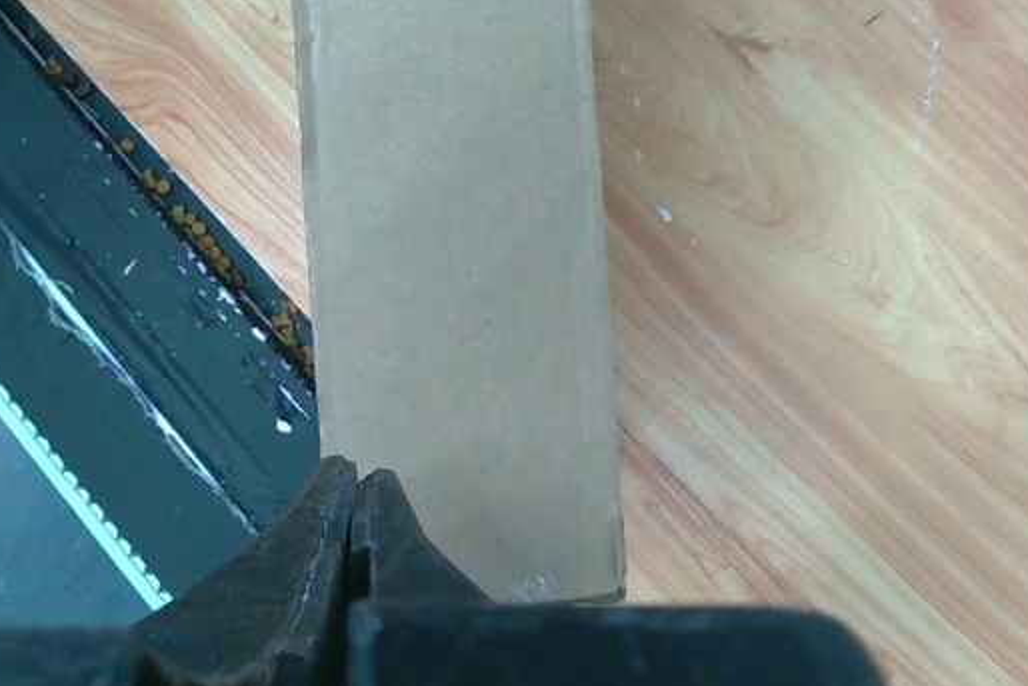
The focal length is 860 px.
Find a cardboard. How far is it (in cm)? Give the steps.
Pixel: (451, 133)
Opposite edges: (310, 258), (602, 238)
Size in the image = √((602 - 310)² + (258 - 238)²) = 293 px
True size ≈ 5.9 cm
Depth = focal length · true size / size in the image = 860 · 5.9 / 293 = 17.3 cm
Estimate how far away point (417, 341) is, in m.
0.17
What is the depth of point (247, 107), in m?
0.38
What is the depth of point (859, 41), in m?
0.32
